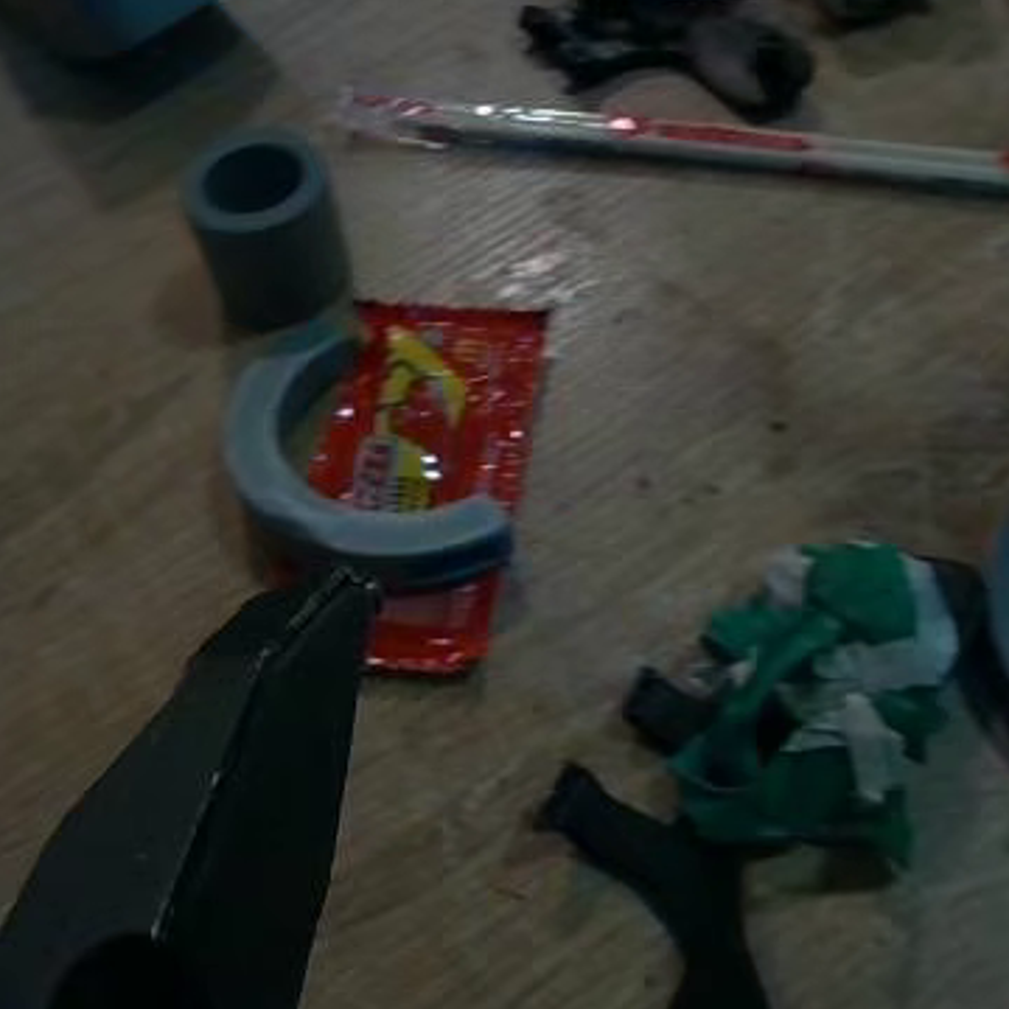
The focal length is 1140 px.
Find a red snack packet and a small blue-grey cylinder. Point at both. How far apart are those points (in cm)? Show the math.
Red snack packet: at (433, 413), depth ~ 20.7 cm
Small blue-grey cylinder: at (259, 194), depth ~ 22.4 cm
Difference in the image plane ~ 5.7 cm
Depth difference = 22.4 - 20.7 = 1.7 cm
Straight-line distance = sqrt(difference in the image plane**2 + depth difference**2) = sqrt(5.7**2 + 1.7**2) = 5.9 cm
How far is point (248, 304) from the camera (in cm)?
22.4
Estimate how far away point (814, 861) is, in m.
0.163
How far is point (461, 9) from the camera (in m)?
0.290
